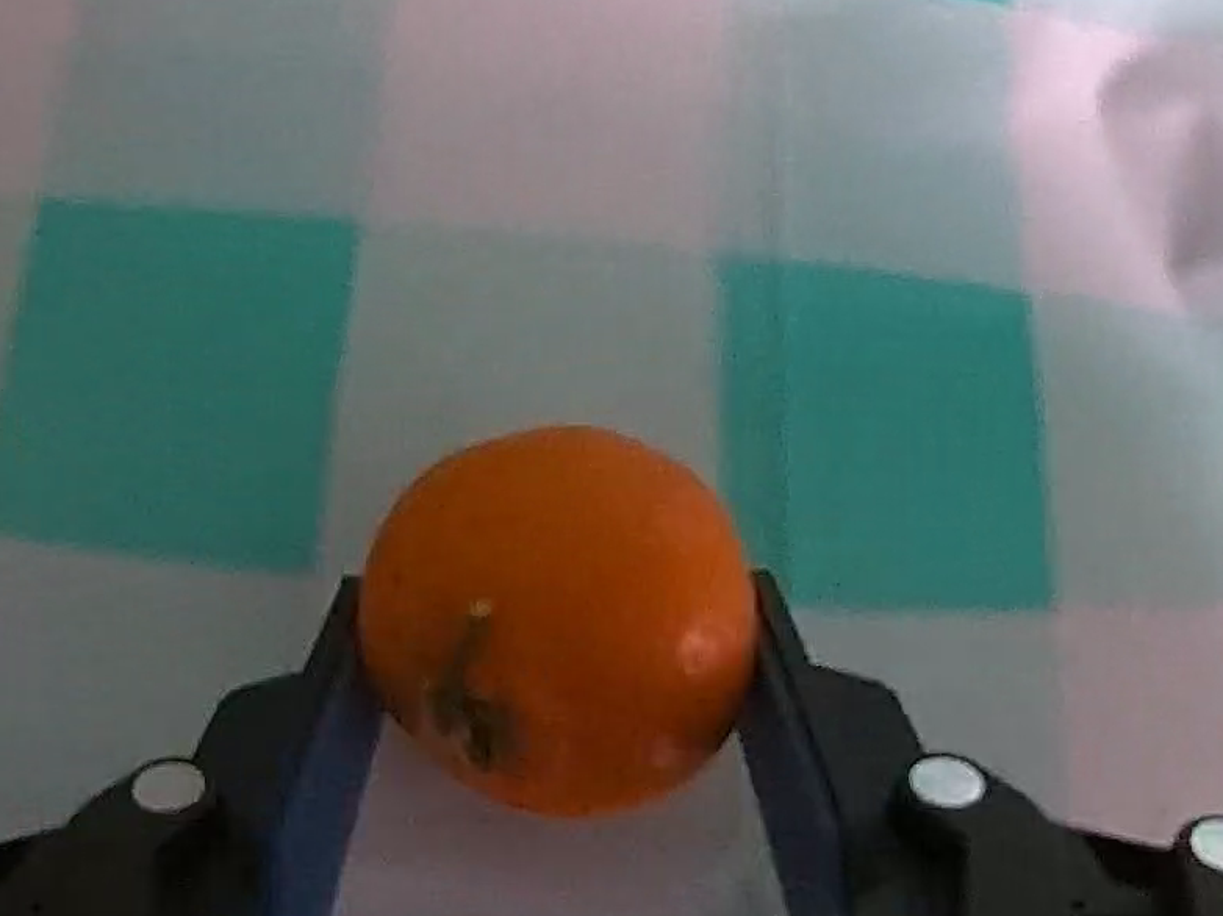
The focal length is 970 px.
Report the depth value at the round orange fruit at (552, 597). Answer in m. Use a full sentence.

Seen from the camera, the round orange fruit at (552, 597) lies at a depth of 0.095 metres.

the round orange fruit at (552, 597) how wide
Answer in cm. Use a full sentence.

In reality, the round orange fruit at (552, 597) is 4.3 centimetres wide.

